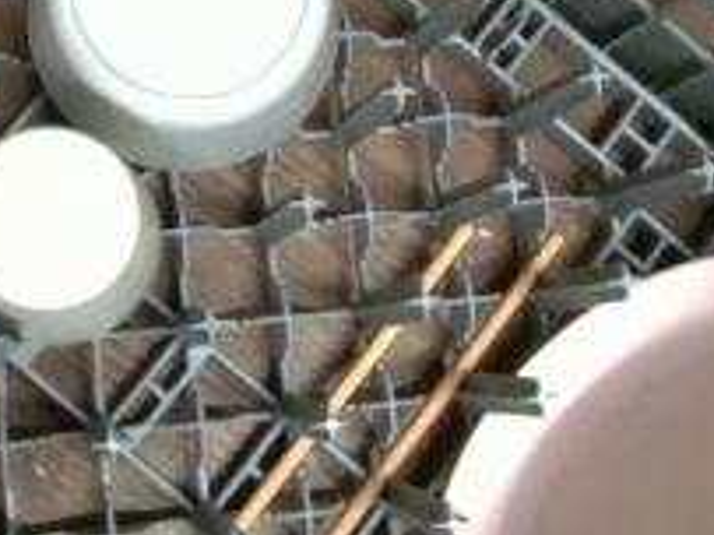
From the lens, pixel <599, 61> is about 50.5 cm away.
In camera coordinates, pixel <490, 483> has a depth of 44.1 cm.
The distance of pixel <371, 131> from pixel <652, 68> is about 12.6 cm.
